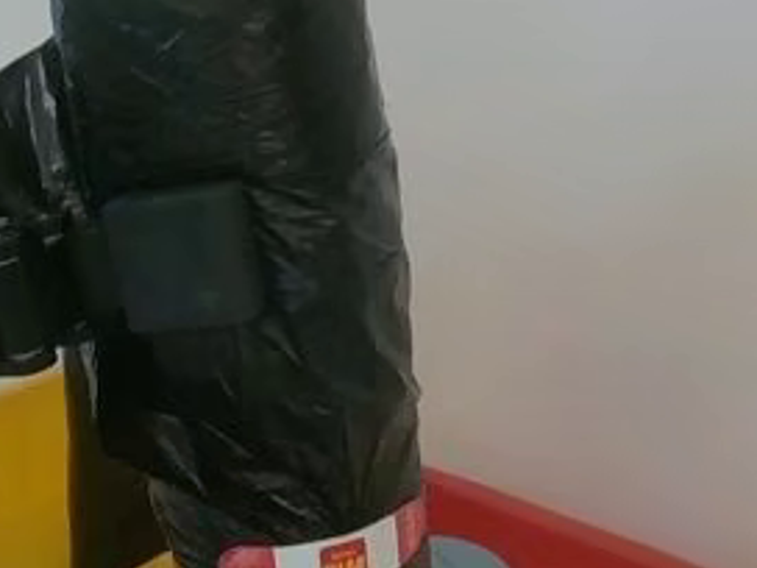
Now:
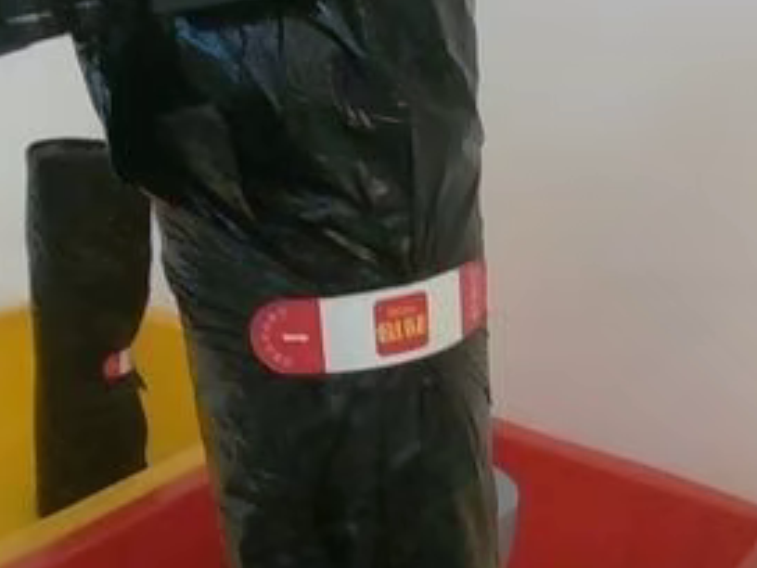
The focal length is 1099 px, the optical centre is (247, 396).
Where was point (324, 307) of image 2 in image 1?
[277, 553]
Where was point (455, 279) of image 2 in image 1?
[391, 523]
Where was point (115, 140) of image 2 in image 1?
[102, 416]
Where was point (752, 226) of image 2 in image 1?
[747, 314]
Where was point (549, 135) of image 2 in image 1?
[554, 218]
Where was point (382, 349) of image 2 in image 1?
out of view
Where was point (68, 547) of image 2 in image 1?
out of view
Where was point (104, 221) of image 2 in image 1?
hidden
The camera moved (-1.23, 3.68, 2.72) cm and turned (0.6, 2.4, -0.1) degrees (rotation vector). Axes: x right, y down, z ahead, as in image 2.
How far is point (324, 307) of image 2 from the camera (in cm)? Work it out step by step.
In image 1: (277, 553)
Lens distortion: small
Without the rotation = (277, 553) rotated by (-0.6, -2.4, 0.1) degrees = (231, 565)
Shift in y = 565 - 307 = 258 px
Pixels from centre = 565 - 396 = 169 px
Depth = (focal length * move down - pixels from centre * move ahead) / shift = (1099 * 3.68 - 169 * 2.72) / 258 = (4044.32 - 459.68) / 258 = 3584.64 / 258 = 13.9 cm
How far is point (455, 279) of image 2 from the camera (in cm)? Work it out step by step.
In image 1: (391, 523)
Lens distortion: small
Without the rotation = (391, 523) rotated by (-0.6, -2.4, 0.1) degrees = (344, 534)
Shift in y = 534 - 279 = 255 px
Pixels from centre = 534 - 396 = 138 px
Depth = (focal length * move down - pixels from centre * move ahead) / shift = (1099 * 3.68 - 138 * 2.72) / 255 = (4044.32 - 375.36) / 255 = 3668.96 / 255 = 14.4 cm
